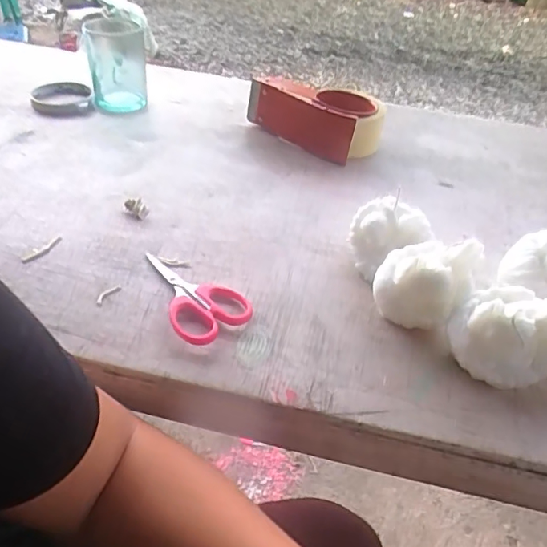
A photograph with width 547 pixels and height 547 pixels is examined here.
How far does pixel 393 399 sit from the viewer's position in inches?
14.33

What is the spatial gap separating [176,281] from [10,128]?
35.4 centimetres

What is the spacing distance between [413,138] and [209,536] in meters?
0.579

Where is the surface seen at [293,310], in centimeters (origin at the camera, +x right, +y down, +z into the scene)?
(1.7, 3.0, 42.1)

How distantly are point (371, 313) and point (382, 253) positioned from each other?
53 mm

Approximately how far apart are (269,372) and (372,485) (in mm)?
815

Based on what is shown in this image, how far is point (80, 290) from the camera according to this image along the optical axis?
41.4 cm

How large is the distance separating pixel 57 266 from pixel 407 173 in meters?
0.406

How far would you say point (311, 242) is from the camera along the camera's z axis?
0.487 m

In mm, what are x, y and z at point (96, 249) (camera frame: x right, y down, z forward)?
(-154, -21, 453)

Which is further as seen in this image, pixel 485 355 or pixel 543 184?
pixel 543 184

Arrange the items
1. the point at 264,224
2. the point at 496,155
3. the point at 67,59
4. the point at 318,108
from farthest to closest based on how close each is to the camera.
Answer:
the point at 67,59 > the point at 496,155 > the point at 318,108 > the point at 264,224

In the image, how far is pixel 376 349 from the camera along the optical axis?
1.302 ft

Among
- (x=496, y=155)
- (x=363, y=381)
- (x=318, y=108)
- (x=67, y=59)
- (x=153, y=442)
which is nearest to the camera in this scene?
(x=153, y=442)

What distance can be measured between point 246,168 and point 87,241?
0.681 ft

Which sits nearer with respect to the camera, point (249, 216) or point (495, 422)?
point (495, 422)

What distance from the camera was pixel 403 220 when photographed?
0.436m

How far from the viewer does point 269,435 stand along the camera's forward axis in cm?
37.1

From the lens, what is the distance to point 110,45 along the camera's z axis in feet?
2.295

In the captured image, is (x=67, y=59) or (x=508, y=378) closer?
(x=508, y=378)

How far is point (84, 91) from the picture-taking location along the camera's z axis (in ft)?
2.297

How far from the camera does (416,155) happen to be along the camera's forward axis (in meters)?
0.666

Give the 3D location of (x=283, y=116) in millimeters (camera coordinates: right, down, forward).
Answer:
(12, -194, 643)
